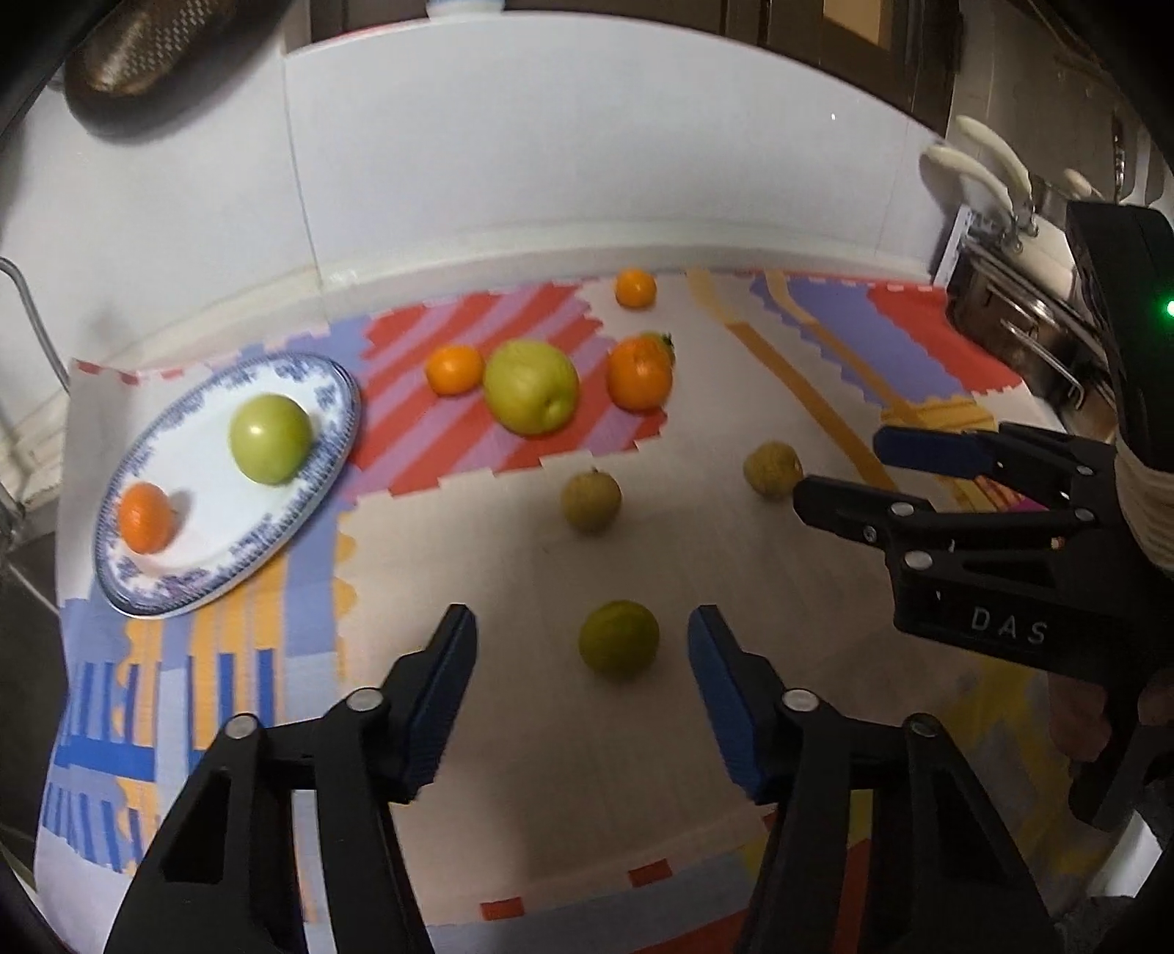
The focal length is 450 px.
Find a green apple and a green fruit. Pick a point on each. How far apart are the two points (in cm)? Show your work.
Green apple: pixel (532, 382), depth ≈ 20.9 cm
Green fruit: pixel (621, 634), depth ≈ 14.6 cm
Offset across the image ≈ 10.7 cm
Depth offset = 20.9 − 14.6 = 6.3 cm
Total distance = √(offset across the image² + depth offset²) = √(10.7² + 6.3²) = 12.4 cm
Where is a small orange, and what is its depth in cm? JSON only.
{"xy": [454, 369], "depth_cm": 24.3}
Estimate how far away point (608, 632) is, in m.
0.146
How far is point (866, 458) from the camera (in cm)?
23.8
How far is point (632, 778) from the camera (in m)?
0.133
